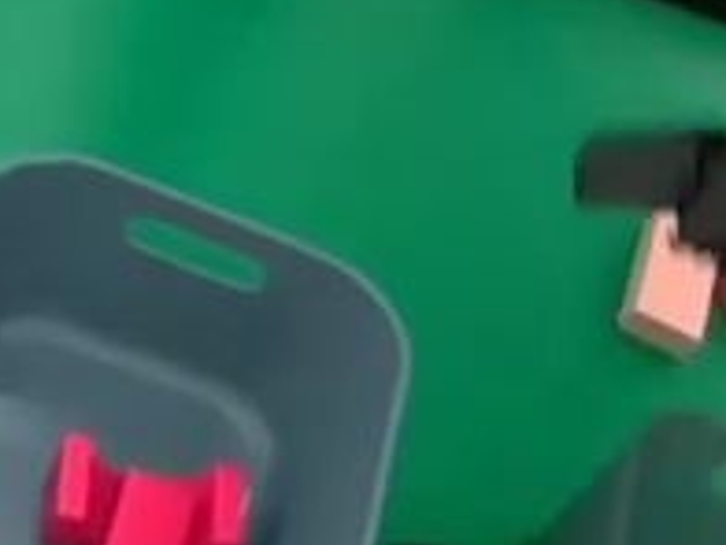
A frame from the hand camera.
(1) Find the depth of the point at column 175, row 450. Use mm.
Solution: Roughly 415 millimetres from the viewpoint.
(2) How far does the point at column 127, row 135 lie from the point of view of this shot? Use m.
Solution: About 0.487 metres from the camera.
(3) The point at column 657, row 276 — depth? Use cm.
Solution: I'd say 54.0 centimetres.
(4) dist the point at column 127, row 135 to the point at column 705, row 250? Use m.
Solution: Looks like 0.236 metres.
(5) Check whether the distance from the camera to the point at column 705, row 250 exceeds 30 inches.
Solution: nope
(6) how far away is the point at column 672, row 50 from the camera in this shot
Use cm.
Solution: Its depth is about 64.7 centimetres.
